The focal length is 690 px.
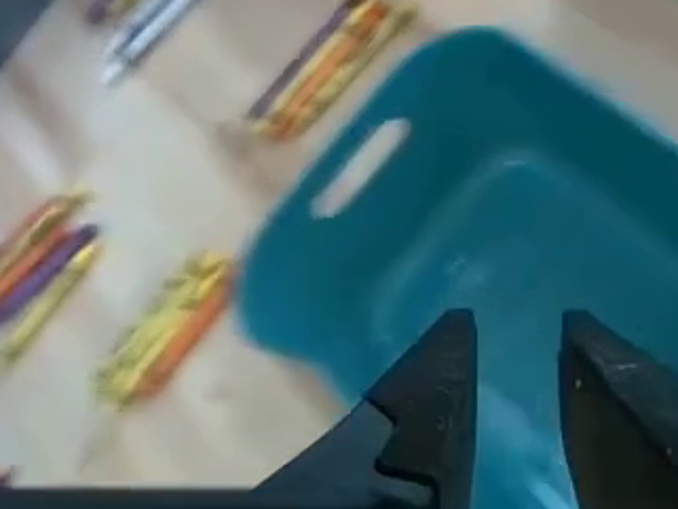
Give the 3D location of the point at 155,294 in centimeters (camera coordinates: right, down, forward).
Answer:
(-9.5, 2.1, 39.0)

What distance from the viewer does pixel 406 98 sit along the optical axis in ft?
0.82

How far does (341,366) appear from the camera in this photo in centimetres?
27.7

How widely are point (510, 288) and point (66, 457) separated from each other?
0.843 ft

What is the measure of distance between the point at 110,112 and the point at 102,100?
0.51 inches

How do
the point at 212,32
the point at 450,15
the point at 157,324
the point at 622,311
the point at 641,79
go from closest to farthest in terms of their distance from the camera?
the point at 622,311 < the point at 641,79 < the point at 450,15 < the point at 157,324 < the point at 212,32

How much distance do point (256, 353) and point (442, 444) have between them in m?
0.29

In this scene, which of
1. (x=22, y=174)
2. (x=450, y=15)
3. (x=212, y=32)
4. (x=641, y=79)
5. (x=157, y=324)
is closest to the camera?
(x=641, y=79)

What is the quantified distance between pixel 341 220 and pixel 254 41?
0.560 ft

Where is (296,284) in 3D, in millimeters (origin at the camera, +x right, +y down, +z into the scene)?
(-15, 11, 276)

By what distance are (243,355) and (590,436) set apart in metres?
0.28

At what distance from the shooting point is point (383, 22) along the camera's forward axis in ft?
1.15

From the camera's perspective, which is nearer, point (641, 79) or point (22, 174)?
point (641, 79)

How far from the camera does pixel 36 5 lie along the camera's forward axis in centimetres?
49.8

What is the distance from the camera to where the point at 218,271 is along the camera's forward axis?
366mm

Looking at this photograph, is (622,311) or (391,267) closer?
(622,311)

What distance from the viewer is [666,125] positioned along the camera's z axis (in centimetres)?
26.9

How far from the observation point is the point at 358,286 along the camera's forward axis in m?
0.30

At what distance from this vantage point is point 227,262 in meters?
0.37

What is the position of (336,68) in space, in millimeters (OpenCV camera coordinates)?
(0, -96, 357)

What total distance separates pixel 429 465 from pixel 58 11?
20.11 inches

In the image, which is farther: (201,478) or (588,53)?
(201,478)

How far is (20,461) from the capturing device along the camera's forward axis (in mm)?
410
